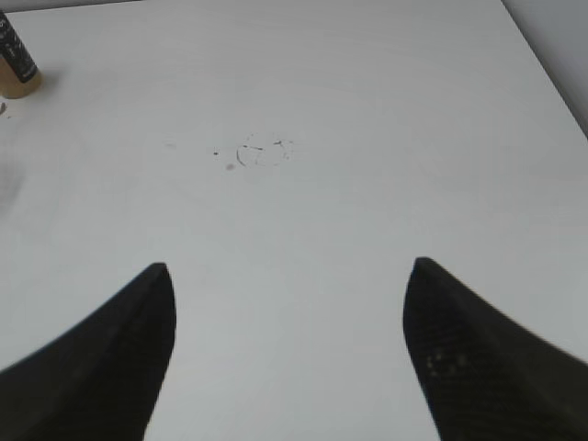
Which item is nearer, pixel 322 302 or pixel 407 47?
pixel 322 302

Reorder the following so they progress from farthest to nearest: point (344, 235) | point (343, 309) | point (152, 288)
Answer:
point (344, 235) → point (343, 309) → point (152, 288)

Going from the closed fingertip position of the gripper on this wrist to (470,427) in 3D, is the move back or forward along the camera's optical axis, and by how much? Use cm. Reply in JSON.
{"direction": "back", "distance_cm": 3.5}

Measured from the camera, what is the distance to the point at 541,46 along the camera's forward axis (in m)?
0.536

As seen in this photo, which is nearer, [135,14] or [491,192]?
[491,192]

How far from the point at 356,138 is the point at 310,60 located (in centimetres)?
13.4

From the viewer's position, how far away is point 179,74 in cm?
52.5

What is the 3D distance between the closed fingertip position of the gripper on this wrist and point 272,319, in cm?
23.3

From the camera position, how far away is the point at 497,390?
0.249ft

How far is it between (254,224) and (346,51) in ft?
0.836

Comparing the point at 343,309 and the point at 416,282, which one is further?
the point at 343,309

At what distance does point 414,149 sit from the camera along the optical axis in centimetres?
43.4

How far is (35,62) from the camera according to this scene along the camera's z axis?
1.829ft

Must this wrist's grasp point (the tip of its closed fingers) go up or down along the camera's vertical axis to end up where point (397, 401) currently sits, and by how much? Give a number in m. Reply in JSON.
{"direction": "down", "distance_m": 0.108}

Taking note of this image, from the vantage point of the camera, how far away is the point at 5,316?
0.363m

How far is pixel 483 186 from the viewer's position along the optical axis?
0.403 metres

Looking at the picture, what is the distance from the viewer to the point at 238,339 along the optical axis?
1.109 ft

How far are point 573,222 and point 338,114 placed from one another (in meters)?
0.234

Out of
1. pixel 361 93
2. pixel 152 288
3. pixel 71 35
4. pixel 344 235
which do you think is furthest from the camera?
pixel 71 35

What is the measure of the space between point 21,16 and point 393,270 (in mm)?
611

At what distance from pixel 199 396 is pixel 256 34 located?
423 mm

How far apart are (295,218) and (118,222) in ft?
0.525

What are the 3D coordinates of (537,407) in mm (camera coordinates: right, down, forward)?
(34, 29, 64)

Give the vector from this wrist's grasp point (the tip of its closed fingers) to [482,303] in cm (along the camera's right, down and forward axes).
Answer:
(4.1, -0.4, -2.5)

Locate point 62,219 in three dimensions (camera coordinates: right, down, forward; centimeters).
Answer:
(-21.3, 1.4, 41.5)

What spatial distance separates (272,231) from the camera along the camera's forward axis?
39.1cm

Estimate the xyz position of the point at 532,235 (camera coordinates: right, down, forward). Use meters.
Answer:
(0.193, 0.026, 0.371)
